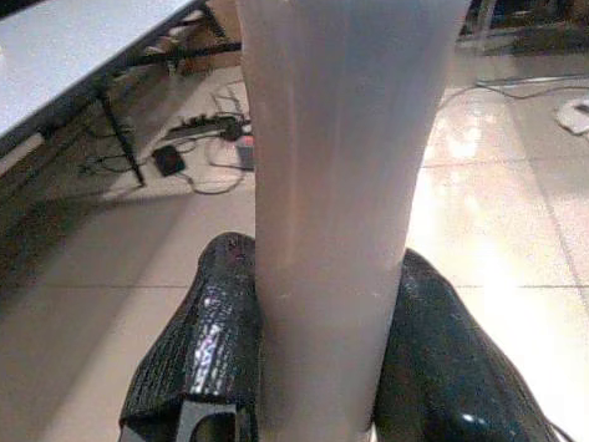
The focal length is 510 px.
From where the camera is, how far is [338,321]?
68 millimetres

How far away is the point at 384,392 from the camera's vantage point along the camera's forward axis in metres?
0.080

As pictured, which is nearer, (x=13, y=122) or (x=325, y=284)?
(x=325, y=284)

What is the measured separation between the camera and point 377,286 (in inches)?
2.64

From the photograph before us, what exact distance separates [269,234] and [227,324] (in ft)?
0.043

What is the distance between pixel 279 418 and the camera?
8.1 cm

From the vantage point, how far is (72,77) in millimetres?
606

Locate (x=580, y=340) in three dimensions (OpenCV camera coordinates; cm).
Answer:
(49.5, 20.7, 90.7)

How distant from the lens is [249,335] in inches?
2.65

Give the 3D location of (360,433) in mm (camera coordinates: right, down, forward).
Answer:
(11, 36, 86)

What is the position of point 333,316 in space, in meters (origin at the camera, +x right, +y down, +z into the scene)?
(0.005, 0.013, 0.067)

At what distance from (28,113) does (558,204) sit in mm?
1108

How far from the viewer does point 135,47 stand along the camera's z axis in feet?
2.324

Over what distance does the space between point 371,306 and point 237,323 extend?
0.018m

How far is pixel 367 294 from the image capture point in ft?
0.219

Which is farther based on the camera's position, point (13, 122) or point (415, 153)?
point (13, 122)

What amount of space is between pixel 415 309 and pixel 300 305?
1.8 cm

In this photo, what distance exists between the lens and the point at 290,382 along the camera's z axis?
0.248ft
